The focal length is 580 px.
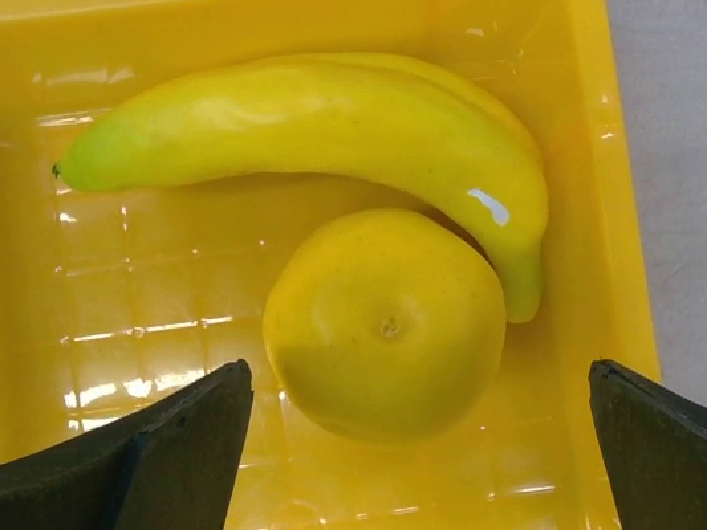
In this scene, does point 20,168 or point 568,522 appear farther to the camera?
point 20,168

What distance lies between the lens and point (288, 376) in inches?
6.51

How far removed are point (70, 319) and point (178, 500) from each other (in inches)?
5.90

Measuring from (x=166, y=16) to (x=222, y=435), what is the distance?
4.94 inches

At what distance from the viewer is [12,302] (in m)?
0.24

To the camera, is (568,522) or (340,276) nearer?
(340,276)

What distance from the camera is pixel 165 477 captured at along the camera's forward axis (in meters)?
0.10

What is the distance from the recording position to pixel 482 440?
0.703 ft

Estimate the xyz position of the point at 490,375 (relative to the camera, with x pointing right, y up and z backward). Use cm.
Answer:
(4.0, -3.3, -16.5)

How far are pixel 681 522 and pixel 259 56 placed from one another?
0.597 feet

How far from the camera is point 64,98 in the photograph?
0.735 feet

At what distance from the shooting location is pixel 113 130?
0.595ft

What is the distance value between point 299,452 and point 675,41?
22.3 centimetres

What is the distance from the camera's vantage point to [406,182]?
0.17 meters

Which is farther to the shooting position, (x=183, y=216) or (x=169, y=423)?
(x=183, y=216)

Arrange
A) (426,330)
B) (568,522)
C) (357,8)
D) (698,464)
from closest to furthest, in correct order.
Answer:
(698,464) < (426,330) < (357,8) < (568,522)

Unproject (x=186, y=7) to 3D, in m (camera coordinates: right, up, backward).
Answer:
(-0.048, 0.075, -0.177)

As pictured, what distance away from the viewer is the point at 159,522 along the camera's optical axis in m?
0.10

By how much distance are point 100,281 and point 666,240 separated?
22.3 centimetres

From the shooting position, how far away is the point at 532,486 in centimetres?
21.1

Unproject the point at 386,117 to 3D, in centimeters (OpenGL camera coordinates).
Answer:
(1.0, 4.1, -16.1)

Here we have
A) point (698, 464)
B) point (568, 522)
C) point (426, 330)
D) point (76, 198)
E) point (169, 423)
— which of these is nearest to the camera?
point (698, 464)

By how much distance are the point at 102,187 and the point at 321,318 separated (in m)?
0.09
